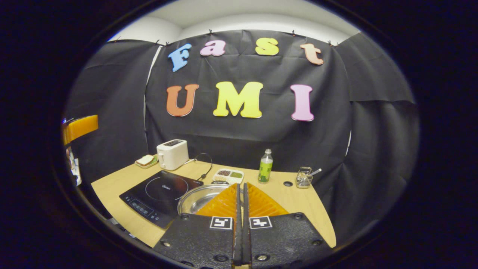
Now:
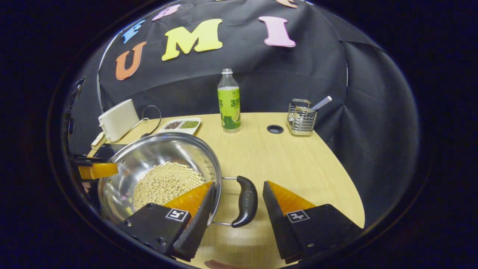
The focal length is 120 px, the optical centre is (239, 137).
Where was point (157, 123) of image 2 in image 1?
[209, 167]
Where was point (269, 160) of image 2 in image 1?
[282, 201]
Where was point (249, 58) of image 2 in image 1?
[279, 130]
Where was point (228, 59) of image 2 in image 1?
[264, 130]
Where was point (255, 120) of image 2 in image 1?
[277, 177]
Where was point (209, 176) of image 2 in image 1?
hidden
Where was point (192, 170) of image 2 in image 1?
hidden
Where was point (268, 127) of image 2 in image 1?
[284, 182]
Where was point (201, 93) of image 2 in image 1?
[241, 150]
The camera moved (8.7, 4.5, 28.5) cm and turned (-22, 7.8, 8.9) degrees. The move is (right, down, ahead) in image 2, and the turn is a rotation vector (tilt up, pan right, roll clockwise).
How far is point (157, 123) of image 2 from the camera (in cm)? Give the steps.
Same point in image 1: (209, 167)
Lens distortion: too large to triangulate
Depth ≈ 45.9 cm
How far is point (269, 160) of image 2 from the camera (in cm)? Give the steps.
Same point in image 1: (282, 201)
Lens distortion: too large to triangulate
Depth ≈ 26.4 cm
